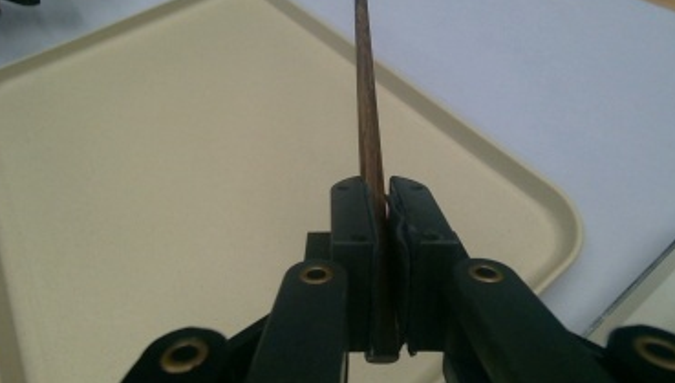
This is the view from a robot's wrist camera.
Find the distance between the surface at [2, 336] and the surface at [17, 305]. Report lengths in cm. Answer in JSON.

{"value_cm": 1.9}

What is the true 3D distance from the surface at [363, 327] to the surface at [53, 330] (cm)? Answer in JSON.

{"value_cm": 19.2}

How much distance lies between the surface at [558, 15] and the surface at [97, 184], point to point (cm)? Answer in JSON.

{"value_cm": 36.7}

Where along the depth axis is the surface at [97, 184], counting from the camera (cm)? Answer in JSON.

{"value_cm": 25.2}

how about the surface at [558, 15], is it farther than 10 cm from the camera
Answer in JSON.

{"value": true}

